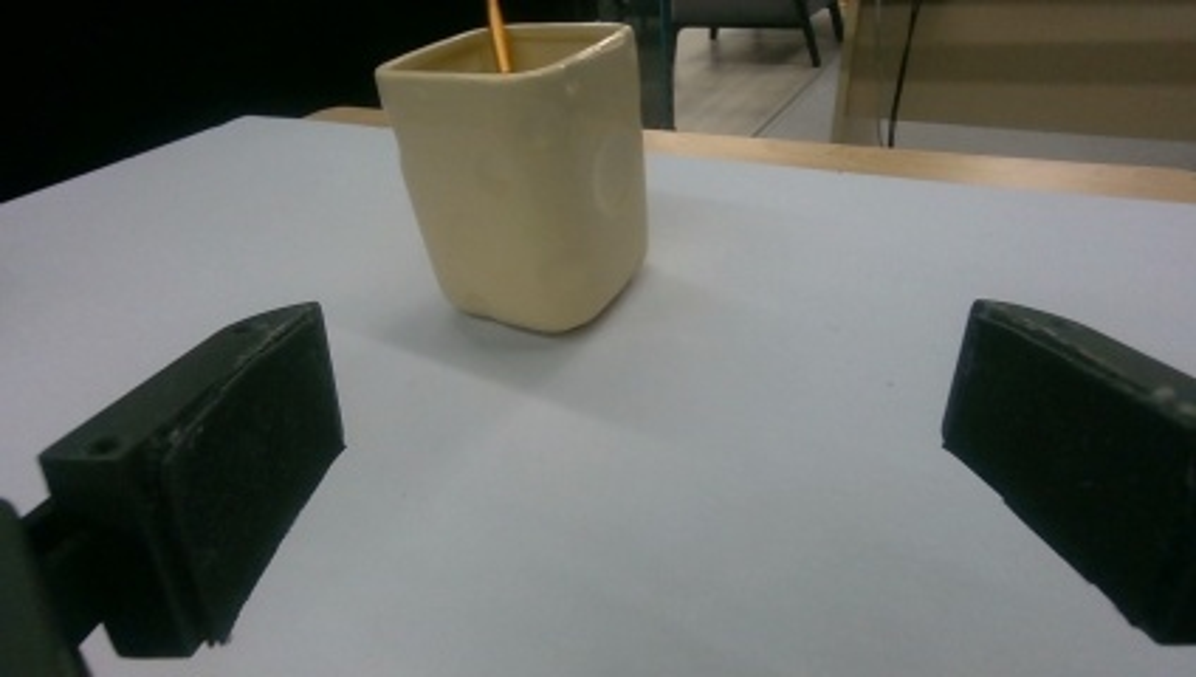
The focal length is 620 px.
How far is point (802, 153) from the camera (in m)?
0.46
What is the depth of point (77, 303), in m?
0.35
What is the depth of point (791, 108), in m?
2.58
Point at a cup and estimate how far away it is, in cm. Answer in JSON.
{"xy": [528, 170], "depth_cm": 22.0}
